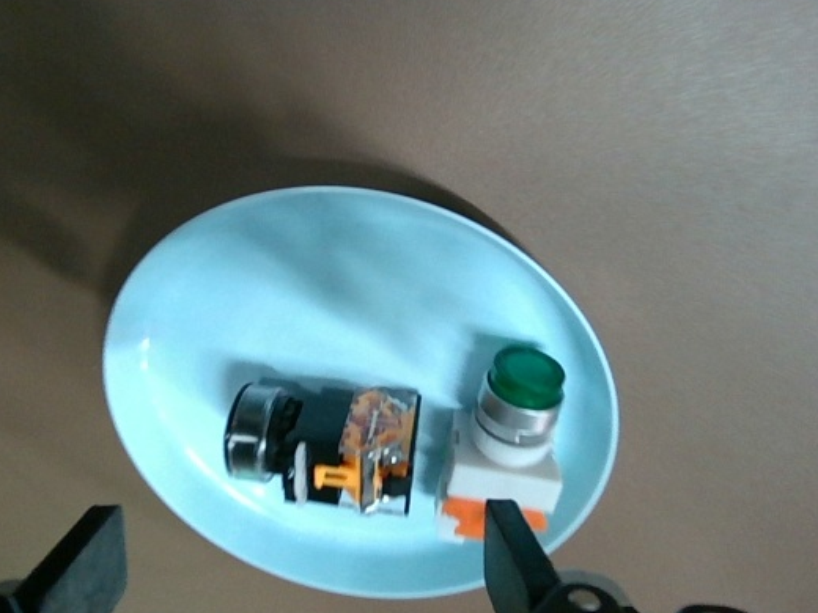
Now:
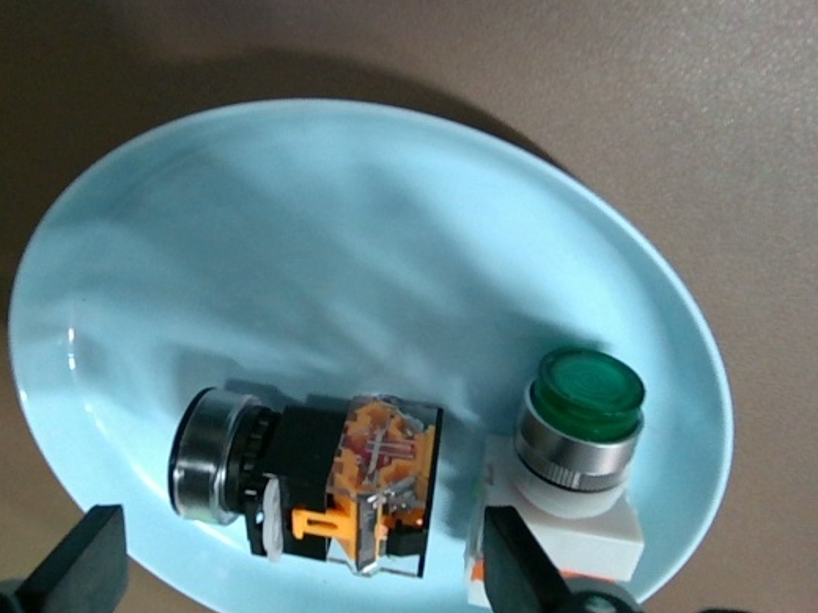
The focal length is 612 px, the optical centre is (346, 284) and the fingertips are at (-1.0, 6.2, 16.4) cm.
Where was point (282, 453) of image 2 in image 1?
[306, 424]
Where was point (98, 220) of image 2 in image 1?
[173, 264]
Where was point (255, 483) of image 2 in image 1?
[287, 448]
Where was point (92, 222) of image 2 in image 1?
[169, 266]
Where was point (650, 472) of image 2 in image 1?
[571, 436]
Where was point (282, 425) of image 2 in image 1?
[304, 409]
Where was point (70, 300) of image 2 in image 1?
[147, 321]
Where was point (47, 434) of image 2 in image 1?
[125, 418]
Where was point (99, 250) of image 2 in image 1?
[172, 286]
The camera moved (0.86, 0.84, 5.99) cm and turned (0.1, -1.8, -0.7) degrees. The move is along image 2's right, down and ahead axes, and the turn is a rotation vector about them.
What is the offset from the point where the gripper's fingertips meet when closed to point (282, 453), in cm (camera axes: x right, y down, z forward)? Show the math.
Match in image 1: (306, 424)
Lens distortion: small
Corrected for the turn = (306, 424) rotated by (-0.1, 1.8, 0.7) degrees = (324, 425)
Shift in x = 324 - 282 = 42 px
Pixels from centre = 324 - 346 = -22 px
Depth = (focal length * move right - pixels from centre * move ahead) / shift = (612 * 0.86 - (-22) * 5.99) / 42 = (526.32 - (-131.78)) / 42 = 658.1 / 42 = 15.7 cm
Right of the camera = (x - centre x) * depth / focal length = (282 - 346) * 15.7 / 612 = -1.6 cm
Down from the camera = (y - centre y) * depth / focal length = (453 - 284) * 15.7 / 612 = 4.3 cm
From the fingertips = (right, down, depth) - fingertips = (-1.6, 4.3, 15.7) - (-1.0, 6.2, 16.4) = (-0.6, -1.9, -0.7) cm
If I closed now, would that point be between the fingertips? no
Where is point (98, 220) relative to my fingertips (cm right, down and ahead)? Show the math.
Match in image 1: (173, 264)
Lens distortion: small
Corrected for the turn = (173, 264) rotated by (-0.1, 1.8, 0.7) degrees = (194, 263)
Shift in x = 194 - 98 = 96 px
Pixels from centre = 194 - 346 = -152 px
Depth = (focal length * move right - pixels from centre * move ahead) / shift = (612 * 0.86 - (-152) * 5.99) / 96 = (526.32 - (-910.48)) / 96 = 1436.8 / 96 = 15.0 cm
Right of the camera = (x - centre x) * depth / focal length = (98 - 346) * 15.0 / 612 = -6.1 cm
Down from the camera = (y - centre y) * depth / focal length = (220 - 284) * 15.0 / 612 = -1.6 cm
From the fingertips = (right, down, depth) - fingertips = (-6.1, -1.6, 15.0) - (-1.0, 6.2, 16.4) = (-5.1, -7.8, -1.4) cm
If I closed now, would that point be between the fingertips? no
